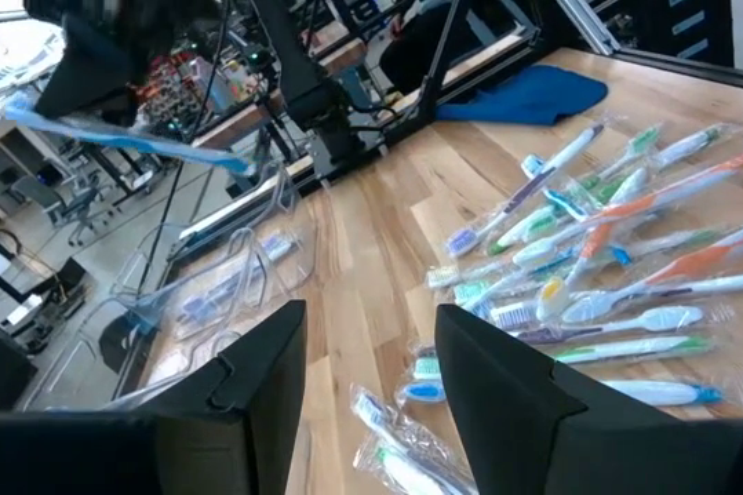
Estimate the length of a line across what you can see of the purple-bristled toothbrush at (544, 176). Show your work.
True size ≈ 20.9 cm
Opposite edges: (448, 253), (603, 130)
Size in pixels = √((603 - 448)² + (253 - 130)²) = 198 px
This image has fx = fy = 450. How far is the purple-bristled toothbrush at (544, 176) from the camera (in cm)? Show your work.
Depth = focal length · true size / size in pixels = 450 · 20.9 / 198 = 47.5 cm
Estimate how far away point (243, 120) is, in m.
1.72
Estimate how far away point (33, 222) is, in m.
4.95
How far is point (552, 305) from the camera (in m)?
0.30
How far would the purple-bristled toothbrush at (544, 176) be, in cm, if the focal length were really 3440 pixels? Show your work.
Depth = focal length · true size / size in pixels = 3440 · 20.9 / 198 = 363.1 cm
